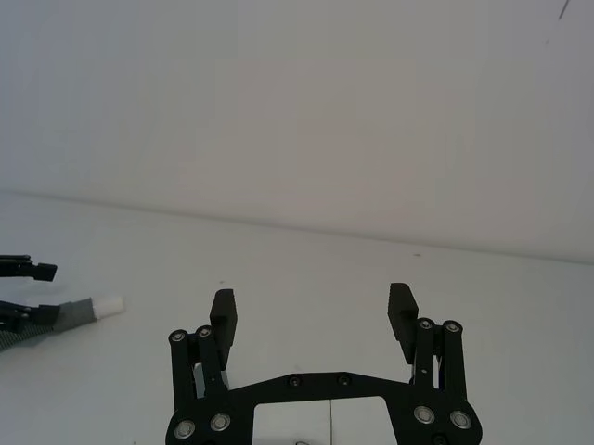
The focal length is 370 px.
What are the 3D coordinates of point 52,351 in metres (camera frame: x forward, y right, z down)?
(0.352, -0.236, 0.126)

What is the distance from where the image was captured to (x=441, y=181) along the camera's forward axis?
53.7 cm

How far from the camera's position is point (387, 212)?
1.894 ft

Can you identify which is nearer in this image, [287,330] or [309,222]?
[287,330]

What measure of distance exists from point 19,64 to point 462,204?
721 mm

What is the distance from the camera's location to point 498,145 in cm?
49.7

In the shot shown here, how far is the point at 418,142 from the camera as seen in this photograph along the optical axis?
51.3 cm

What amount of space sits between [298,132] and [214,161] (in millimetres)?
148

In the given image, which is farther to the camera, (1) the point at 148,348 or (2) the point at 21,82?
(2) the point at 21,82

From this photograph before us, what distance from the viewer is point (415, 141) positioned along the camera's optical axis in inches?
20.22

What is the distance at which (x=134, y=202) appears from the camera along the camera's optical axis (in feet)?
2.181

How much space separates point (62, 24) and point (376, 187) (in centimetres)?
51.7

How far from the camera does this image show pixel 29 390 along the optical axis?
314mm

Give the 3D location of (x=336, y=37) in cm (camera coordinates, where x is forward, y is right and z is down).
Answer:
(46.2, 5.3, -23.6)

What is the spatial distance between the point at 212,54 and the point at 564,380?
0.561 m

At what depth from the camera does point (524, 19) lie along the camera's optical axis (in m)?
0.418

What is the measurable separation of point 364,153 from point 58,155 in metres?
0.536

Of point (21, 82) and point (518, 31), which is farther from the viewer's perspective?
point (21, 82)

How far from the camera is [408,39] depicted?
0.450 metres

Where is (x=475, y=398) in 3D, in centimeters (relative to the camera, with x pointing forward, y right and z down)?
(33.4, 16.6, 16.2)

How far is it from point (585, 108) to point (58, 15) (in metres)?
0.723
